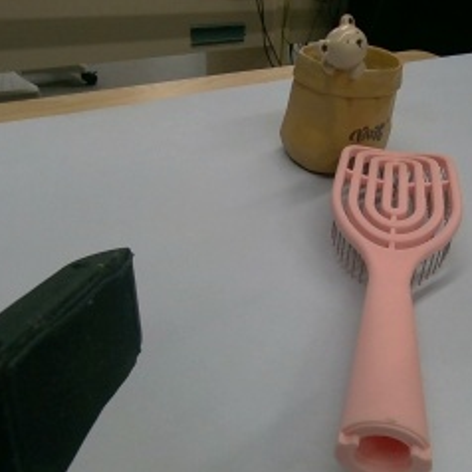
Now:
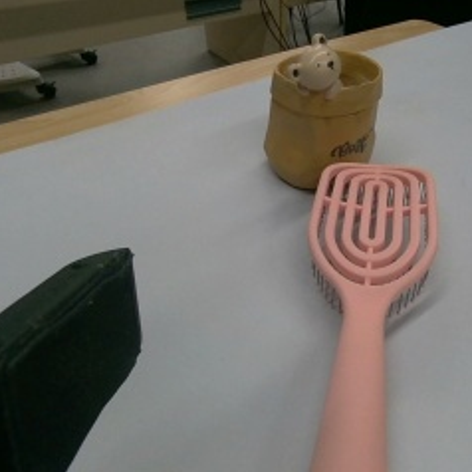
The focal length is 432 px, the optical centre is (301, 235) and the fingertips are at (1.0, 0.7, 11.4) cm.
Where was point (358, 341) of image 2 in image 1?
[387, 299]
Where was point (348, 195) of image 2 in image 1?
[368, 171]
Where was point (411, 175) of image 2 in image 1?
[430, 159]
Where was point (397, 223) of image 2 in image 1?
[419, 196]
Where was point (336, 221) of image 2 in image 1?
[358, 191]
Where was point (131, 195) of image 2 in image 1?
[142, 169]
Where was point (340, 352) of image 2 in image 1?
[367, 311]
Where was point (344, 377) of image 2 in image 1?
[375, 327]
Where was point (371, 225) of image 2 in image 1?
[394, 197]
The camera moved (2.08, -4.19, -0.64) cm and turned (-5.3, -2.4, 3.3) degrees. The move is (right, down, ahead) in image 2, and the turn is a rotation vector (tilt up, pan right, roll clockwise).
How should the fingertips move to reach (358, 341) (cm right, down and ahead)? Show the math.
Match in image 1: (387, 299)
Lens distortion: small
Without the rotation = (387, 299) rotated by (5.3, 2.4, -3.3) degrees = (408, 253)
Parallax in y = 253 − 341 = -88 px
Pixels from centre = 253 − 235 = 18 px
Depth = (focal length × move down − pixels from centre × move ahead) / parallax = (432 × (-4.19) − 18 × (-0.64)) / (-88) = (-1810.08 − (-11.52)) / (-88) = -1798.56 / (-88) = 20.4 cm
Right of the camera = (x − centre x) × depth / focal length = (358 − 301) × 20.4 / 432 = 2.7 cm
Down from the camera = (y − centre y) × depth / focal length = (341 − 235) × 20.4 / 432 = 5.0 cm
Offset = (right, down, depth) − fingertips = (2.7, 5.0, 20.4) − (1.0, 0.7, 11.4) = (1.7, 4.3, 9.0) cm
Between the fingers? no
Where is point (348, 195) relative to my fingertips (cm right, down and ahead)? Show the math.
Match in image 1: (368, 171)
Lens distortion: small
Without the rotation = (368, 171) rotated by (5.3, 2.4, -3.3) degrees = (383, 124)
Parallax in y = 124 − 195 = -71 px
Pixels from centre = 124 − 235 = -111 px
Depth = (focal length × move down − pixels from centre × move ahead) / parallax = (432 × (-4.19) − (-111) × (-0.64)) / (-71) = (-1810.08 − 71.04) / (-71) = -1881.12 / (-71) = 26.5 cm
Right of the camera = (x − centre x) × depth / focal length = (348 − 301) × 26.5 / 432 = 2.9 cm
Down from the camera = (y − centre y) × depth / focal length = (195 − 235) × 26.5 / 432 = -2.5 cm
Offset = (right, down, depth) − fingertips = (2.9, -2.5, 26.5) − (1.0, 0.7, 11.4) = (1.9, -3.2, 15.1) cm
Between the fingers? no
